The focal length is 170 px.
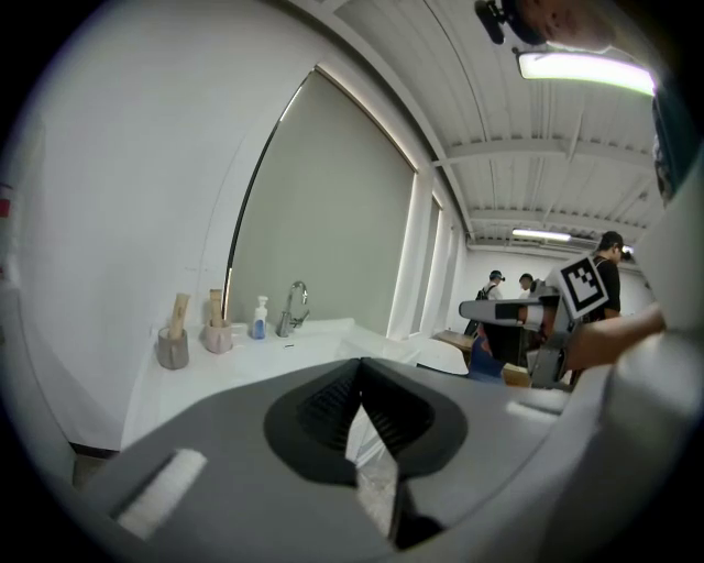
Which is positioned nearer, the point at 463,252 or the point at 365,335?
the point at 365,335

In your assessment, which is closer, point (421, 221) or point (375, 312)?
point (375, 312)

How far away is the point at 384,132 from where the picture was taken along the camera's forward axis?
129.1 cm

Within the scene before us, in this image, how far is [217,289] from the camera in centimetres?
48.0

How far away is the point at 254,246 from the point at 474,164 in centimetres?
279.3

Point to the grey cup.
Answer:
(172, 348)

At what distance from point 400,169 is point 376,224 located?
831mm

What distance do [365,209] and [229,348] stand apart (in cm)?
124.4

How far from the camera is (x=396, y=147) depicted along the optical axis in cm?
147.0

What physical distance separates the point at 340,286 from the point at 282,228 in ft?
1.828

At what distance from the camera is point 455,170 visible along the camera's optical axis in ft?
6.357

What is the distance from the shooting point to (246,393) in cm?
5.9

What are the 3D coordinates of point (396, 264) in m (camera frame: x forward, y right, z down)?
(1.723, 0.457, -0.177)

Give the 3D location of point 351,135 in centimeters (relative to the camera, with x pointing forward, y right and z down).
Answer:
(103.4, -1.6, -112.0)

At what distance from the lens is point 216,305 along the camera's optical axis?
1.511 feet

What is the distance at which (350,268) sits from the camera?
122.1cm

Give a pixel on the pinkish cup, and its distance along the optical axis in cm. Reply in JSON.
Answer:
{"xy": [219, 337], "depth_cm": 42.0}

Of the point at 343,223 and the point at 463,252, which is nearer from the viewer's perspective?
the point at 343,223

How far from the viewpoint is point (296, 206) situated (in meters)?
0.847
